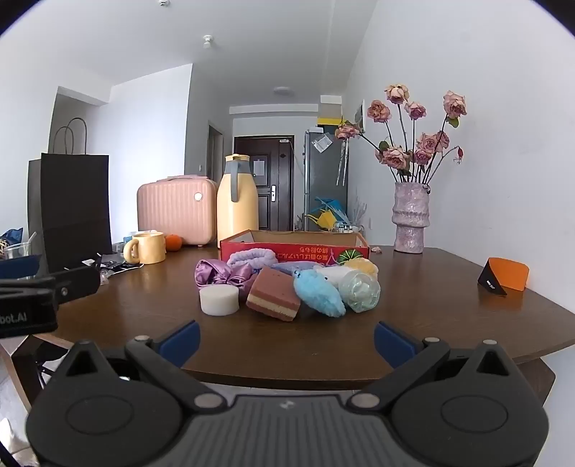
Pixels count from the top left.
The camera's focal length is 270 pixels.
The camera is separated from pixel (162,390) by 6.1 cm.
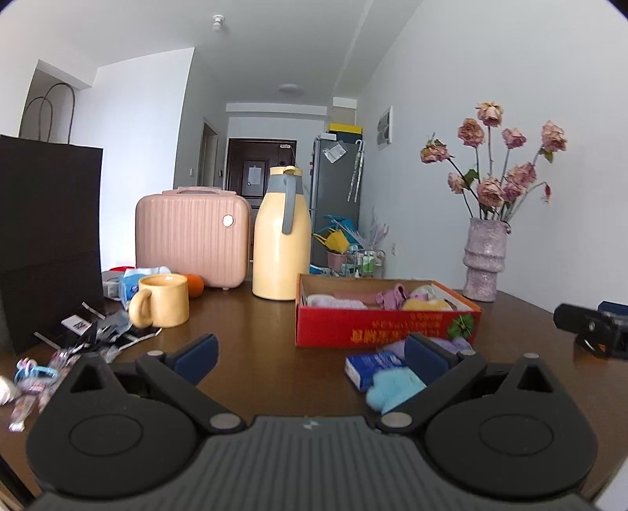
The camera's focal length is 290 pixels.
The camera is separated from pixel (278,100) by 413.5 cm.
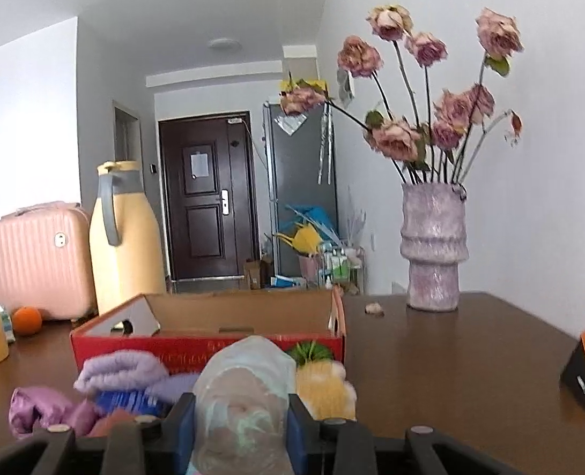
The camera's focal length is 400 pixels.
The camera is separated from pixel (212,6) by 295.5 cm.
